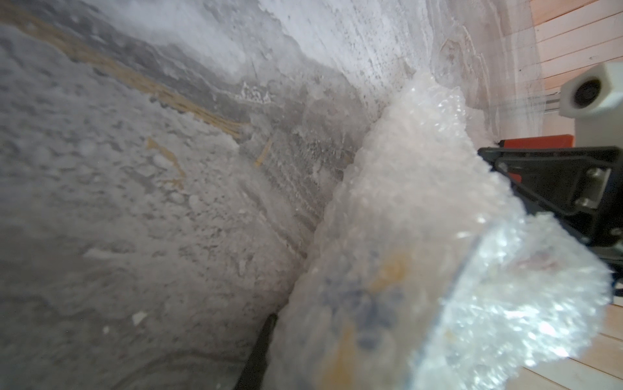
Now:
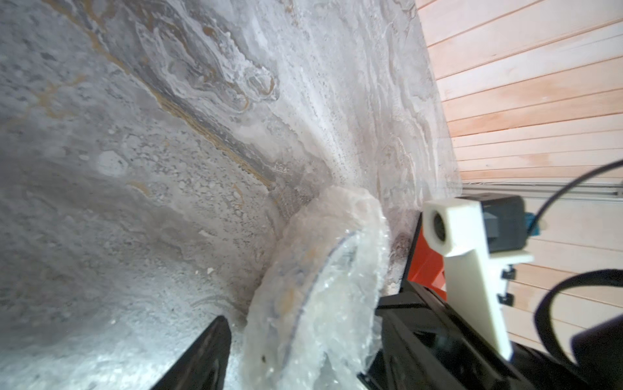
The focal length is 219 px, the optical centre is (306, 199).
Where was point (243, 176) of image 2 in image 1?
[168, 120]
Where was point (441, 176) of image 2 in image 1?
[522, 89]
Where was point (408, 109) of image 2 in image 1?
out of view
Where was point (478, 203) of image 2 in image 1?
moved
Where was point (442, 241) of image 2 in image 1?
moved
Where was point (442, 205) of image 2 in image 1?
moved
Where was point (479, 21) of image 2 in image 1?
out of view
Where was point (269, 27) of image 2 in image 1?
out of view
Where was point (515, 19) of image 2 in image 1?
out of view
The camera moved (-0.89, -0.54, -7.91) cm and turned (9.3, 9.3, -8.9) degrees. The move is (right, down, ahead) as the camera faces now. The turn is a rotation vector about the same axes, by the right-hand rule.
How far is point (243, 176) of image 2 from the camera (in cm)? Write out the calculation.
Same point in image 1: (168, 120)
Lens distortion: small
Without the rotation = (168, 120) rotated by (-9.3, -9.3, 8.9) degrees = (135, 127)
Parallax in x = 135 − 243 = -108 px
Pixels from centre = 135 − 306 = -171 px
Depth = (focal length × move right − pixels from centre × move ahead) ÷ parallax = (219 × (-0.89) − (-171) × (-7.91)) ÷ (-108) = (-194.91 − 1352.61) ÷ (-108) = -1547.52 ÷ (-108) = 14.3 cm
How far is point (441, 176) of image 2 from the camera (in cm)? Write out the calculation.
Same point in image 1: (522, 89)
Lens distortion: small, but non-square pixels can throw off triangulation
Estimated depth ≈ 50.7 cm
